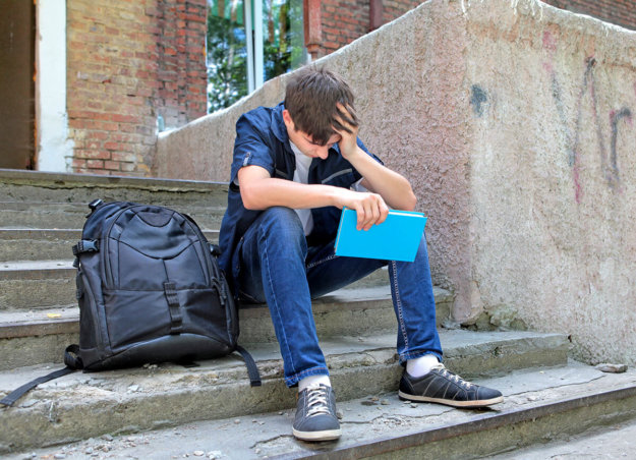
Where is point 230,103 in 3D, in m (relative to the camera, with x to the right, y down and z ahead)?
(-1.01, -1.46, 6.47)

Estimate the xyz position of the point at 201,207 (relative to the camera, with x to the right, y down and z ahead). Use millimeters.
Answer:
(-696, -137, 3371)

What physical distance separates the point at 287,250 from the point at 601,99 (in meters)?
2.00

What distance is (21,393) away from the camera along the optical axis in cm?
144

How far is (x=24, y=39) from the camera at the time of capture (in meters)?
5.47

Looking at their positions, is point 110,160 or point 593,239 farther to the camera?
point 110,160

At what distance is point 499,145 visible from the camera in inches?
96.5

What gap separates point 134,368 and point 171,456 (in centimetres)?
37

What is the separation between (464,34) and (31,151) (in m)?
4.35

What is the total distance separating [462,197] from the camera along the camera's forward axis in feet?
7.85

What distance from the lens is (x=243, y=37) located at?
6.65m

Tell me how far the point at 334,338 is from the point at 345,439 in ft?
2.23

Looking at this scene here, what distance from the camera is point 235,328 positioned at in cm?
177

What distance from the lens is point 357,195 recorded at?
65.4 inches

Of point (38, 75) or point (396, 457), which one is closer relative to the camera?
point (396, 457)

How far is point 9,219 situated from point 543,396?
7.83 feet

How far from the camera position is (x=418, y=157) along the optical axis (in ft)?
8.48

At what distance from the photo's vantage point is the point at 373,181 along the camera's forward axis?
1920mm

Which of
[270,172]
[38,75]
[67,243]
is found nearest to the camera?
[270,172]

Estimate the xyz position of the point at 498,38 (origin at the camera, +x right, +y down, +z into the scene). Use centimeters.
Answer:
(79, -84, 247)

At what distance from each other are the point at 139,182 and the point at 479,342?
206 cm

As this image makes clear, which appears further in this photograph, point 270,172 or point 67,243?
point 67,243

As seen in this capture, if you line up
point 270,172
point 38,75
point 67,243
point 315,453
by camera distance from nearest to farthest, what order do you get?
1. point 315,453
2. point 270,172
3. point 67,243
4. point 38,75
